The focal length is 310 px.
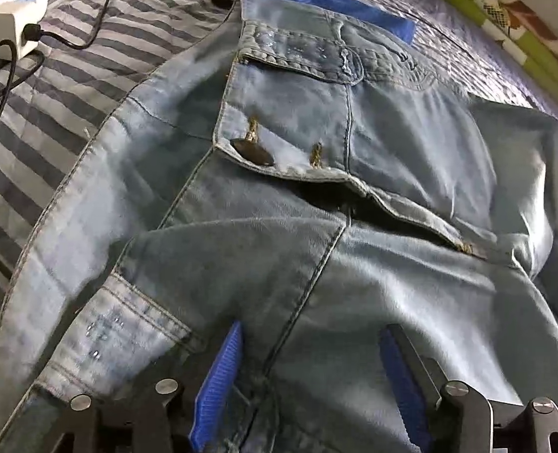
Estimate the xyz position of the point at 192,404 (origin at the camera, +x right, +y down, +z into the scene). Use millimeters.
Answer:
(-22, 42, 64)

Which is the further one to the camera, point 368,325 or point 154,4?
point 154,4

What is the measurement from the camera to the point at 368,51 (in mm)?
208

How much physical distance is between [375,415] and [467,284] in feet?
0.299

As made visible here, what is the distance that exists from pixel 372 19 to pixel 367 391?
1.168 feet

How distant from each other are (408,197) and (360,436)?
131 mm

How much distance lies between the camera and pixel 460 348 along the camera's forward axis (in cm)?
11.9

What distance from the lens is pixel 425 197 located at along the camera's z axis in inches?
6.75

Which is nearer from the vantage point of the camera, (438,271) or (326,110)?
(438,271)

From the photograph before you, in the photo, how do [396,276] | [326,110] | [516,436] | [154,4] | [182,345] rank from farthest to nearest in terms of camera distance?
[154,4]
[326,110]
[396,276]
[182,345]
[516,436]

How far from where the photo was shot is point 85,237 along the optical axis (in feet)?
0.365

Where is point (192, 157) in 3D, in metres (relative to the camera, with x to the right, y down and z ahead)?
(-0.043, -0.034, 0.145)

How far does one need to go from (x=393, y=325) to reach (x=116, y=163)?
0.136 meters

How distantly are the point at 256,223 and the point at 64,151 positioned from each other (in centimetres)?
11.9

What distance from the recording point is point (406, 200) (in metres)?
0.161

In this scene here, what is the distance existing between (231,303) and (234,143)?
7.5 cm

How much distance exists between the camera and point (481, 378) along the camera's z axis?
0.116 meters

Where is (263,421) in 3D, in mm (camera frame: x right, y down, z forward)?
(-7, 72, 98)

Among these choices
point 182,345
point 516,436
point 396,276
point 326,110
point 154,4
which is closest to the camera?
point 516,436

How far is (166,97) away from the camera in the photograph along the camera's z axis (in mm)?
151

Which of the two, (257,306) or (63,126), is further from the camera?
(63,126)

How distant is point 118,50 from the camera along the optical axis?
18.3 centimetres

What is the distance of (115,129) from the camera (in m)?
0.129
